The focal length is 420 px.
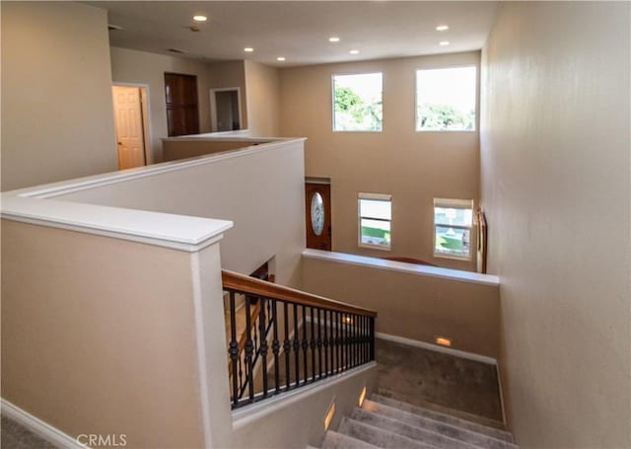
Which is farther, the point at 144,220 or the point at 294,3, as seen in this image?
the point at 294,3

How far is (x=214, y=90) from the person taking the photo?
29.1 ft

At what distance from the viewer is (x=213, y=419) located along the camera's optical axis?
1.43 metres

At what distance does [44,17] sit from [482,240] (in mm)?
6234

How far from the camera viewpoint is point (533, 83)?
8.20 feet

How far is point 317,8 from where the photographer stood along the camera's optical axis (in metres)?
4.71

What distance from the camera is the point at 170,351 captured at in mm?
1379

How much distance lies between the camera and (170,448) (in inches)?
58.4

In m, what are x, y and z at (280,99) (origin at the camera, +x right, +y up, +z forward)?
(-0.83, 2.95, 9.88)

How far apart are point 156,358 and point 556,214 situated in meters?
1.81

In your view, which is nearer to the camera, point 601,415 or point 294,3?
point 601,415

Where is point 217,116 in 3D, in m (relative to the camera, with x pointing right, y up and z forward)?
(-2.13, 2.33, 9.09)

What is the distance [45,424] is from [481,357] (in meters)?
5.20

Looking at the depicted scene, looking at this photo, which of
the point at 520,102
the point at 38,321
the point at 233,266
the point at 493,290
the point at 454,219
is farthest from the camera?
the point at 454,219

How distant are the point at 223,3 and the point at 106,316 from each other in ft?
13.3

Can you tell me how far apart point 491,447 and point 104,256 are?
10.0 ft

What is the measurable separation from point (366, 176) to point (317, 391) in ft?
22.9

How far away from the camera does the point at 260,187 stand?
501 cm

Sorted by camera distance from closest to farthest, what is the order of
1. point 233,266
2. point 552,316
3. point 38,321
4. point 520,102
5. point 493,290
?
point 38,321 < point 552,316 < point 520,102 < point 233,266 < point 493,290

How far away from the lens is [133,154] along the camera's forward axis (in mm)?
7637

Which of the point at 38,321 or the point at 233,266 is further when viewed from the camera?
the point at 233,266

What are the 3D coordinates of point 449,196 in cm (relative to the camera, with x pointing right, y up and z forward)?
(271, 56, 849)

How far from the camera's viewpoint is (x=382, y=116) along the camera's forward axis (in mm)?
8930
